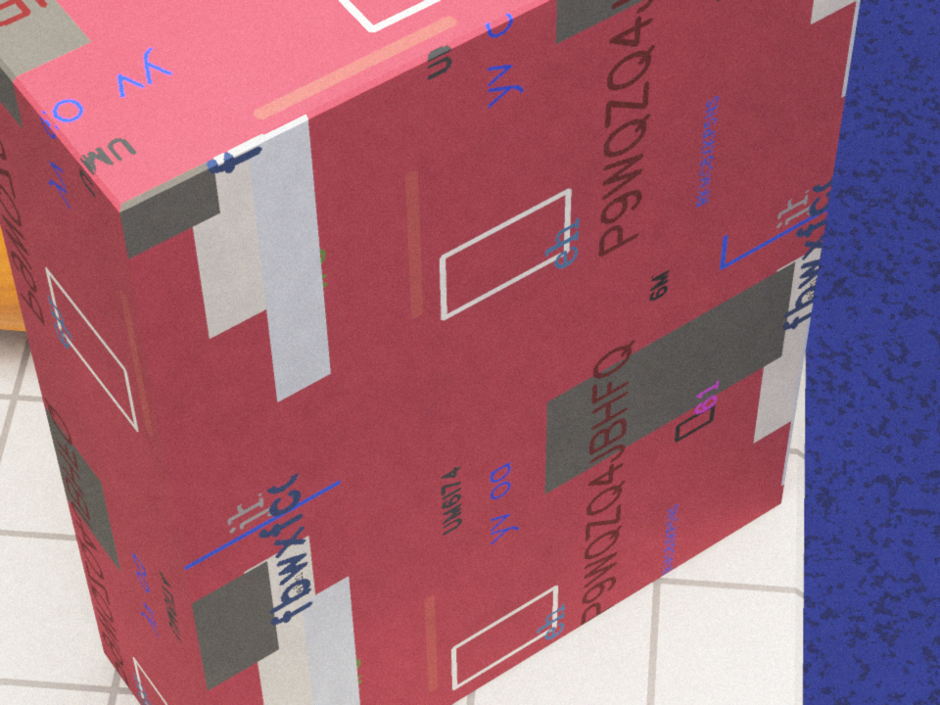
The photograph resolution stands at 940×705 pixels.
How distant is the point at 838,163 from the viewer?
75.70 inches

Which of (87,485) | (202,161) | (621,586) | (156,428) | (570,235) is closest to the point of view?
(202,161)

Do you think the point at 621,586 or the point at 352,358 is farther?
the point at 621,586

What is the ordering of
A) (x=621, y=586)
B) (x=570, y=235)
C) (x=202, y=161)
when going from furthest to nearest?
(x=621, y=586), (x=570, y=235), (x=202, y=161)

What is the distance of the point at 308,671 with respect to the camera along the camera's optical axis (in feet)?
1.621

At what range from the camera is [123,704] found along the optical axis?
1.788ft

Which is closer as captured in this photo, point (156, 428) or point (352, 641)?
point (156, 428)

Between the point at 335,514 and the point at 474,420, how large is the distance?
33mm

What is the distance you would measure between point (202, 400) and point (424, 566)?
9.8 cm

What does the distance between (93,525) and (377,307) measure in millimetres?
103

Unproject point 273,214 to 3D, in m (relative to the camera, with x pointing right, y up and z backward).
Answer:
(-0.032, 0.022, -0.389)

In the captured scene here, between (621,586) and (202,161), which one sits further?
(621,586)

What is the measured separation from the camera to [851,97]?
1969 mm

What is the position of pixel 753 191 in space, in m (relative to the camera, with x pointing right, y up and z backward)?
(0.056, 0.032, -0.473)

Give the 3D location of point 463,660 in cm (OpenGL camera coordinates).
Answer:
(-0.1, -6.8, -53.2)

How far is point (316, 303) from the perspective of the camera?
1.350 feet

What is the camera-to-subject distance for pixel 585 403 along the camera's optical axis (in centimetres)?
48.9

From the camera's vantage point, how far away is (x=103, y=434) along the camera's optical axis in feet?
1.466

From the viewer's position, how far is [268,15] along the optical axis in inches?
15.42

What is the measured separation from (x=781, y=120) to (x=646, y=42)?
0.053 metres

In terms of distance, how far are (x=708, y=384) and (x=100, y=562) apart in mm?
134

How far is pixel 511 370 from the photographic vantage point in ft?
1.521
